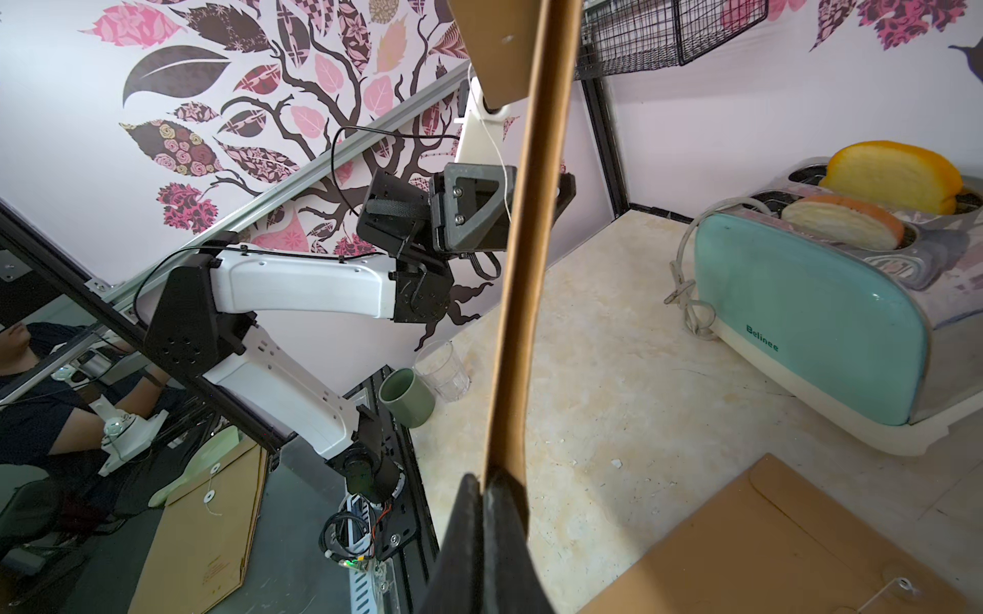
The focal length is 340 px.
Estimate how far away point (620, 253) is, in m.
0.79
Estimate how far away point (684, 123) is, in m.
0.68
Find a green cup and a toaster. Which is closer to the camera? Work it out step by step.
Green cup: at (406, 398), depth ≈ 62.8 cm
Toaster: at (798, 320), depth ≈ 37.3 cm
Comparison: 37.3 < 62.8
Answer: toaster
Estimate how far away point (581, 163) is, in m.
0.87
